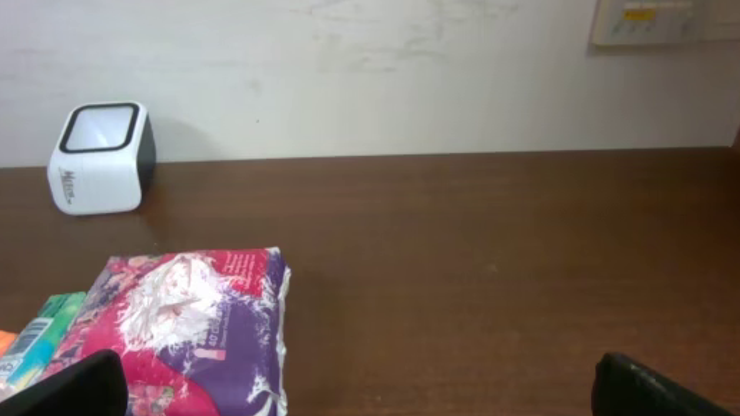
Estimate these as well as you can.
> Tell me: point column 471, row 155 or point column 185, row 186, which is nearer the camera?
point column 185, row 186
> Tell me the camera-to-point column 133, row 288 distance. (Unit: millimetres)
291
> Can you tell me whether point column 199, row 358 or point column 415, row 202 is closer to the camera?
point column 199, row 358
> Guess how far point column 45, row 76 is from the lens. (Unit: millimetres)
547
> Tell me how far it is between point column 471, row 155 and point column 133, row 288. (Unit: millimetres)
466
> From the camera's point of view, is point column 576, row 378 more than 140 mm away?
yes
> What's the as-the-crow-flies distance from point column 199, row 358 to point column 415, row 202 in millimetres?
320
